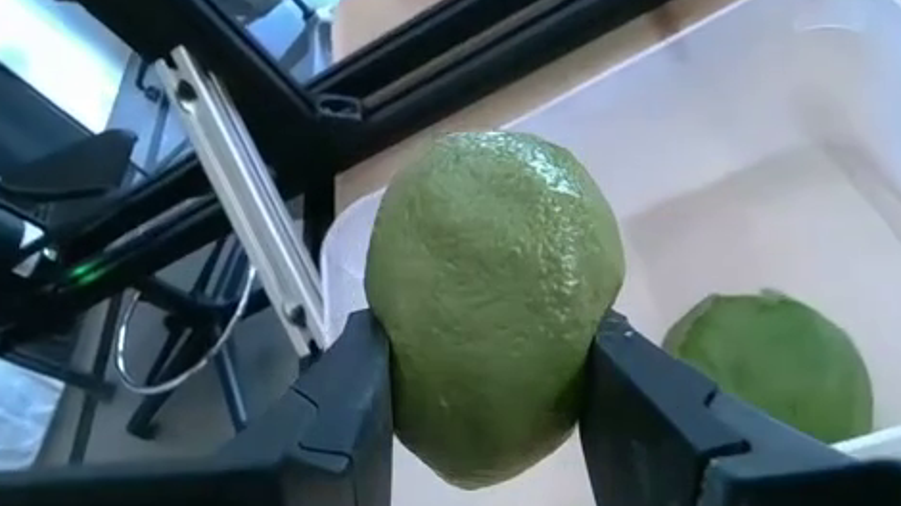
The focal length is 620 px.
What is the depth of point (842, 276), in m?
0.192
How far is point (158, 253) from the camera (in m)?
0.383
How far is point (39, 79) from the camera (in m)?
2.431
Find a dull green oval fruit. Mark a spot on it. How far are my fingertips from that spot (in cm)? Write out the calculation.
Where the fingertips would meet: at (503, 338), depth: about 10.9 cm
Dull green oval fruit: at (493, 328), depth: about 8.9 cm
Ahead = object depth - fingertip depth = 8.9 - 10.9 = -2.0 cm
Right of the fingertips: about -0.3 cm
Down from the fingertips: about -0.5 cm
Straight-line distance = sqrt(ahead^2 + right^2 + down^2) = sqrt((-2.0)^2 + (-0.3)^2 + (-0.5)^2) = 2.1 cm
